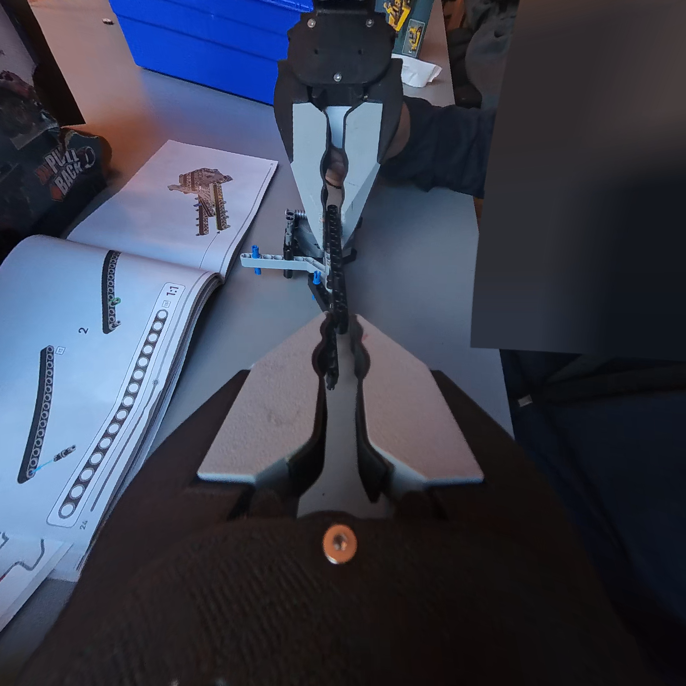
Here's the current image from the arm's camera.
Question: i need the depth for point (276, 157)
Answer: About 353 millimeters.

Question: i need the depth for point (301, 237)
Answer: About 248 millimeters.

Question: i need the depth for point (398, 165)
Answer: About 331 millimeters.

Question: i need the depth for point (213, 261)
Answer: About 241 millimeters.

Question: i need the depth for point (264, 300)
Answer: About 237 millimeters.

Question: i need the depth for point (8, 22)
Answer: About 182 millimeters.

